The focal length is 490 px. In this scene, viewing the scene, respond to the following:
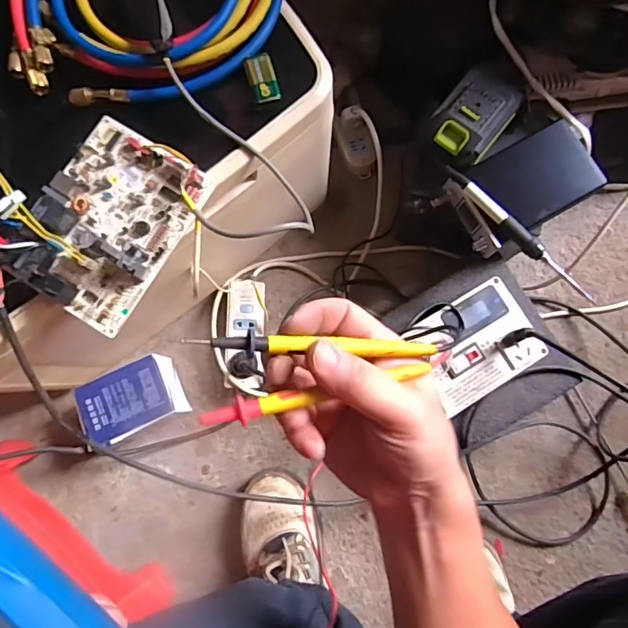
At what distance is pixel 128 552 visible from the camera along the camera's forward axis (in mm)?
690

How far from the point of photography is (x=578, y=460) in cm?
68.1

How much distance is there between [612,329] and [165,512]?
687 mm

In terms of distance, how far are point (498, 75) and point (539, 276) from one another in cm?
29.1

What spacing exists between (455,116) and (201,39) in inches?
11.76

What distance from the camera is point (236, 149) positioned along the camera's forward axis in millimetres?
450

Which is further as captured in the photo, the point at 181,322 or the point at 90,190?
the point at 181,322

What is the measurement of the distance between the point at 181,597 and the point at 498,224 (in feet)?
2.08

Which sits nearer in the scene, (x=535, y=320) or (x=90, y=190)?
(x=90, y=190)

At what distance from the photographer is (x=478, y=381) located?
609 mm

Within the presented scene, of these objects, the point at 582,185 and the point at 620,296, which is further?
the point at 620,296

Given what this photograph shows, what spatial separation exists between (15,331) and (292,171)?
1.018ft

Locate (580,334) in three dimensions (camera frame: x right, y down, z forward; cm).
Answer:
(38.4, 2.9, 70.6)

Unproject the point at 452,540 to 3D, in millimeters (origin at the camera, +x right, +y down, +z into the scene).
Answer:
(80, 130, 282)

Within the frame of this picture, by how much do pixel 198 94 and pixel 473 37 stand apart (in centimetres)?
35.5

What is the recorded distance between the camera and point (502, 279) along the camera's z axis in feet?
2.17

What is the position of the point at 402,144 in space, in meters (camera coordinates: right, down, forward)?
(0.130, -0.249, 0.718)

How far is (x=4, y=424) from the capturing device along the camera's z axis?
0.72 m

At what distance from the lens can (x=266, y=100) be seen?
1.458 feet

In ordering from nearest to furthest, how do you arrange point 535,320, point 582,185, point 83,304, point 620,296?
point 83,304
point 582,185
point 535,320
point 620,296

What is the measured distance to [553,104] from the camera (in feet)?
1.99

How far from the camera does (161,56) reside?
0.43 meters

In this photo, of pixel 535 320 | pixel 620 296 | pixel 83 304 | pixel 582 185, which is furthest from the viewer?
pixel 620 296
